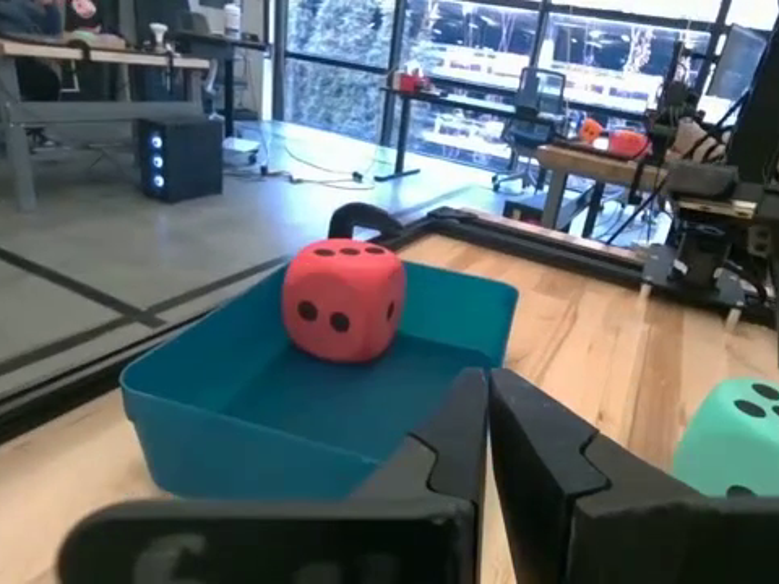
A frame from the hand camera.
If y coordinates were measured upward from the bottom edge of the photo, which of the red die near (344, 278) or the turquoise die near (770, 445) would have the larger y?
The red die

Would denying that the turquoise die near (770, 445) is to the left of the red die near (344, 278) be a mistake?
No

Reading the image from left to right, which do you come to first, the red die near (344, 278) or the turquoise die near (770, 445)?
The red die

